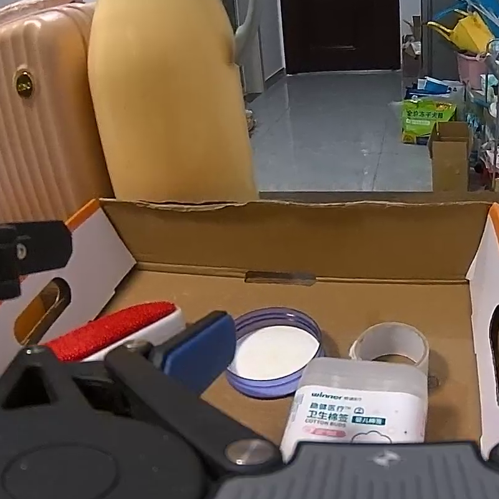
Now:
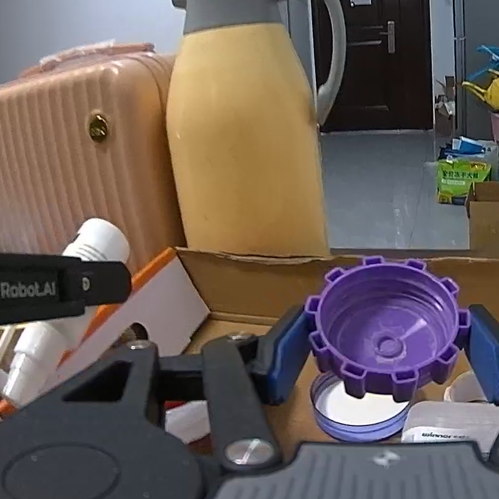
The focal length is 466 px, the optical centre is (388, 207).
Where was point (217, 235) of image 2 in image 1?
[140, 183]
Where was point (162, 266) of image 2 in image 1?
[86, 217]
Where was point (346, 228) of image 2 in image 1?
[310, 169]
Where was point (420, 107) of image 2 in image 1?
[387, 47]
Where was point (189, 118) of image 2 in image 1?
[108, 67]
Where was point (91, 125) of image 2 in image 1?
[17, 81]
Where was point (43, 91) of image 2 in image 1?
out of view
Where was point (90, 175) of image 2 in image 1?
[20, 131]
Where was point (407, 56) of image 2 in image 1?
out of view
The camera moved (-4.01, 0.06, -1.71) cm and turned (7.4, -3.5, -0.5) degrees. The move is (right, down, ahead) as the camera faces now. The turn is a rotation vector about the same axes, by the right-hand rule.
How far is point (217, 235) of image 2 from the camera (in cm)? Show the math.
In image 1: (140, 183)
Lens distortion: too large to triangulate
Depth ≈ 38.2 cm
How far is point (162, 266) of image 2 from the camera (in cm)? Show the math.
In image 1: (86, 217)
Lens distortion: too large to triangulate
Depth ≈ 34.3 cm
